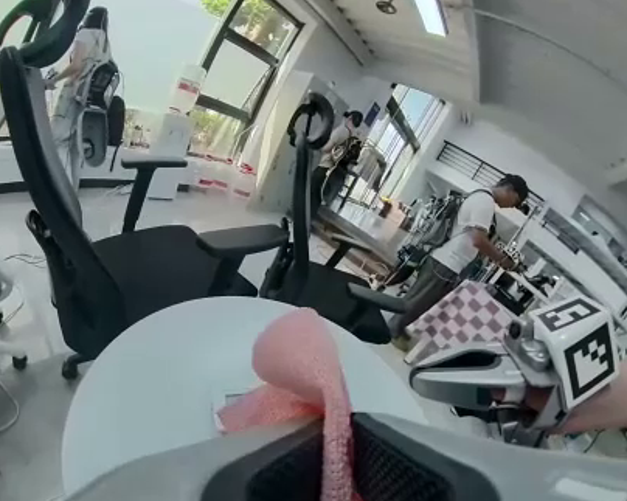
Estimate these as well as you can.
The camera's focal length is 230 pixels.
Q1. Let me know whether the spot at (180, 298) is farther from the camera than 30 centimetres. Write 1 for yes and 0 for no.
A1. 1

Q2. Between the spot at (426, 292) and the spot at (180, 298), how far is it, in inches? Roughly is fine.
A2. 57 inches

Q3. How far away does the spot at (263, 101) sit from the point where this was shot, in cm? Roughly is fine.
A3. 309 centimetres

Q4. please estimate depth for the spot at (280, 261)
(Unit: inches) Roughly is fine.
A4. 36 inches

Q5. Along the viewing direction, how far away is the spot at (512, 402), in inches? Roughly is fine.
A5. 5 inches

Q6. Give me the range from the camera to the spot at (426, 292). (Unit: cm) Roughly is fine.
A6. 148 centimetres

